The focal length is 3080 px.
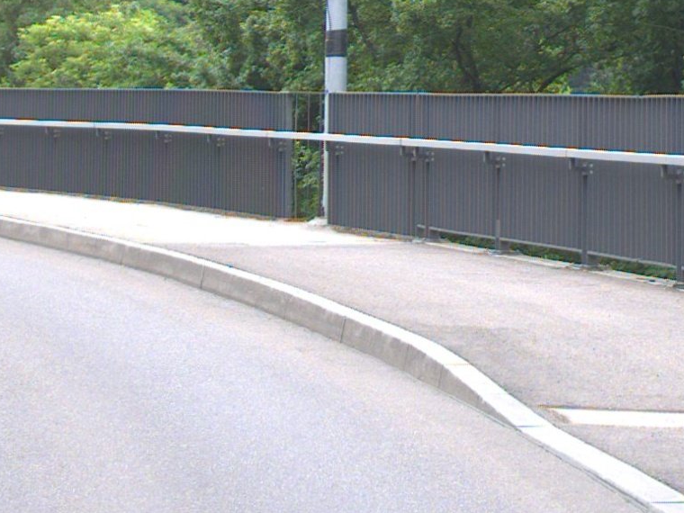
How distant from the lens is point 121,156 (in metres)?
37.3

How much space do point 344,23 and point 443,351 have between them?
20362 mm

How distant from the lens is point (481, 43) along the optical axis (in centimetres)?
3496

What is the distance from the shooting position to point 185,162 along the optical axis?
35.2m

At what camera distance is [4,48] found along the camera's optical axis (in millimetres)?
47628

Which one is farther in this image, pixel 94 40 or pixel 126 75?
pixel 94 40

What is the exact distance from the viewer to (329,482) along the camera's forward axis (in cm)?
1233

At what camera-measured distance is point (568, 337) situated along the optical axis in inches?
690

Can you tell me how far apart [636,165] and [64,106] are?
58.1 ft

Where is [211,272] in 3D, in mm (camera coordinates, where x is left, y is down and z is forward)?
(1026, 120, 24361)

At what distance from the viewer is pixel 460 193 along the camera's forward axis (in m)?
26.9

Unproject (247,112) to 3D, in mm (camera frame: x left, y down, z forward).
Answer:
(1028, -1540, 33291)

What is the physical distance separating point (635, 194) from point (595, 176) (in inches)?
36.6

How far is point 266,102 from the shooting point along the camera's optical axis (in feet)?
107

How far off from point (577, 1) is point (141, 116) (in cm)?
545

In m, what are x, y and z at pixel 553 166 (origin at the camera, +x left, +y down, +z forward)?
(-1.68, -0.71, 24.51)

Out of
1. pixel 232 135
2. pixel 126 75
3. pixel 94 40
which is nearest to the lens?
pixel 232 135

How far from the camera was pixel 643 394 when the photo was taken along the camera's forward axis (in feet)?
50.0

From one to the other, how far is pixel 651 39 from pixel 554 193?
8.56 meters

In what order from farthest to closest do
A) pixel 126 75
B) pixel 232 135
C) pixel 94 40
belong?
pixel 94 40 → pixel 126 75 → pixel 232 135

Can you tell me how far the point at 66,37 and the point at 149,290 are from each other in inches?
879

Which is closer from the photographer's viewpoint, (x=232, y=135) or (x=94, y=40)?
(x=232, y=135)
